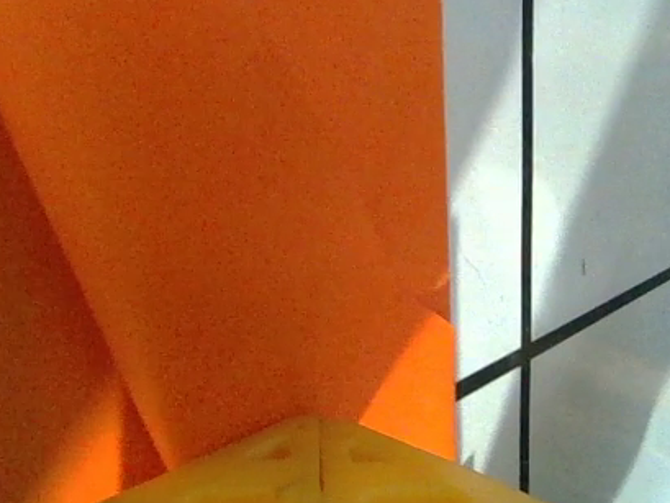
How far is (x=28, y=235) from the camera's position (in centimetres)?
6.4

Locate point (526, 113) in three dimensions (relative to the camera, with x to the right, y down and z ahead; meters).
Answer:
(0.037, -0.027, 0.127)

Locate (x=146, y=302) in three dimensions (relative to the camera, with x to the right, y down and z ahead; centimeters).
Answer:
(-2.1, 0.6, 7.1)

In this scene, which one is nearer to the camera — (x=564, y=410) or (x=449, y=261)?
(x=449, y=261)

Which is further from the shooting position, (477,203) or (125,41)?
(477,203)

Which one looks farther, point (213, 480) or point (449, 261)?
point (449, 261)

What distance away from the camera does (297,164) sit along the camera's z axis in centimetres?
8.4

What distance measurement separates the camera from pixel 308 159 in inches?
3.35

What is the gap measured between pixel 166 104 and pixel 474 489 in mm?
54

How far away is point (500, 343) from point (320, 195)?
62 mm

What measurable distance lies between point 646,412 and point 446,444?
0.100 meters

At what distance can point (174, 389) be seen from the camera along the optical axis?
0.075m

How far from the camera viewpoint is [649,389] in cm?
19.1

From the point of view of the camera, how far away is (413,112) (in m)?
0.101

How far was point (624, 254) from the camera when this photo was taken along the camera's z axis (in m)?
0.168

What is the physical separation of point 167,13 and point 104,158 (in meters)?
0.017

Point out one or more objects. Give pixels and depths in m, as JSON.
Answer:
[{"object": "paper", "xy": [177, 148], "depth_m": 0.070}]

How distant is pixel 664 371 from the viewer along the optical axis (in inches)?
7.78
